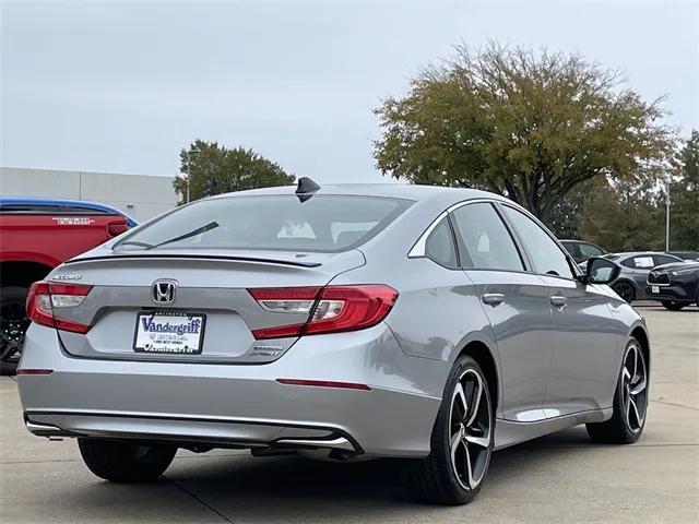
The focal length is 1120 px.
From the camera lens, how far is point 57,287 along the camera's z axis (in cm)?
512

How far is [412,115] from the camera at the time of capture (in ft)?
134

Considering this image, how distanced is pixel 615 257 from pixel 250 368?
26179 millimetres

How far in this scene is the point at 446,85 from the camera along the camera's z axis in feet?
132

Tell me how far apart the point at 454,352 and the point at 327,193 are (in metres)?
1.25

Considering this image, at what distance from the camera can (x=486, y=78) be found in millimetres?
41000

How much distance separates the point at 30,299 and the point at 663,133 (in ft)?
127

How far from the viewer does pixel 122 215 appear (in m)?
10.7

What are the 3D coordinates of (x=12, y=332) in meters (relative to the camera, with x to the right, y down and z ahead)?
(-3.15, 0.66, 10.48)

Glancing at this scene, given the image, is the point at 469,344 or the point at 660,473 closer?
the point at 469,344

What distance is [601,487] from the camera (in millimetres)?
5898

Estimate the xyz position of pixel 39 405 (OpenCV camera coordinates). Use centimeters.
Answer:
(-136, 63, 494)

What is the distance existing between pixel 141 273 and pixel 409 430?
4.46 feet

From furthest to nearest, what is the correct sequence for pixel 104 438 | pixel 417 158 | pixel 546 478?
pixel 417 158
pixel 546 478
pixel 104 438

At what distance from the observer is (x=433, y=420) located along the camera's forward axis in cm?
498

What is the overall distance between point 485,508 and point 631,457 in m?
1.91

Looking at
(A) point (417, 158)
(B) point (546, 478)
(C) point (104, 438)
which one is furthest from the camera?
(A) point (417, 158)

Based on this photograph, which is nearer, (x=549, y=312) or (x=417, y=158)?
(x=549, y=312)

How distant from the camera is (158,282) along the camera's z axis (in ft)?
16.0

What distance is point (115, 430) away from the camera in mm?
4785

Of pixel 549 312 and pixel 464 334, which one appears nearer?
pixel 464 334

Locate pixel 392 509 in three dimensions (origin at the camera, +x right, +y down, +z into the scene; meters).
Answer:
(0.20, 1.16, 5.24)

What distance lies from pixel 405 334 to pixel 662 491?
1.90 metres
